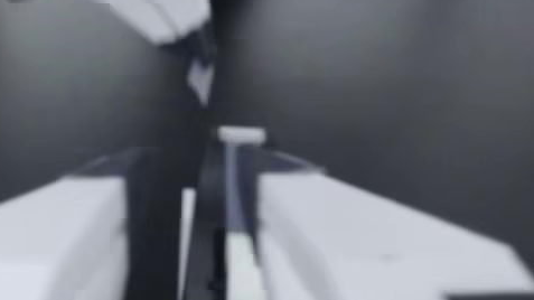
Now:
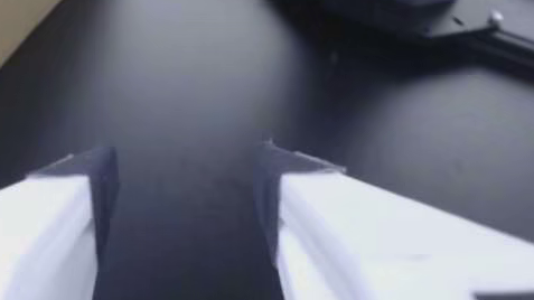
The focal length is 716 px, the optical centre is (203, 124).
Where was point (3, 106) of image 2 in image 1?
out of view
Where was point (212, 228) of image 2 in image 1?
[114, 134]
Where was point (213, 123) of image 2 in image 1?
[93, 60]
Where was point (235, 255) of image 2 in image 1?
[138, 147]
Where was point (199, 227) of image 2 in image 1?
[103, 136]
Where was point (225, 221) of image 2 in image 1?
[123, 126]
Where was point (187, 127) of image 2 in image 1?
[72, 69]
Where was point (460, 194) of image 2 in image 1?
[306, 52]
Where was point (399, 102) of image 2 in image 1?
[241, 0]
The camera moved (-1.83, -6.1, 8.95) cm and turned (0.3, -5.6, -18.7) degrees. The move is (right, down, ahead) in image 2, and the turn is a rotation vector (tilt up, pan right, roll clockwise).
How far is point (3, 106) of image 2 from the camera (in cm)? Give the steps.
Match in image 1: out of view, so can't triangulate
Depth ≈ 43.4 cm
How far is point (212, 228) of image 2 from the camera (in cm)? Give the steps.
Match in image 1: (114, 134)
Lens distortion: small
Corrected for the turn = (114, 134) rotated by (-0.3, 5.6, 18.7) degrees = (184, 120)
Shift in y = 120 - 228 = -108 px
Pixels from centre = 120 - 124 = -4 px
Depth = (focal length × move down - pixels from centre × move ahead) / shift = (716 × (-6.1) - (-4) × 8.95) / (-108) = (-4367.6 - (-35.8)) / (-108) = -4331.8 / (-108) = 40.1 cm
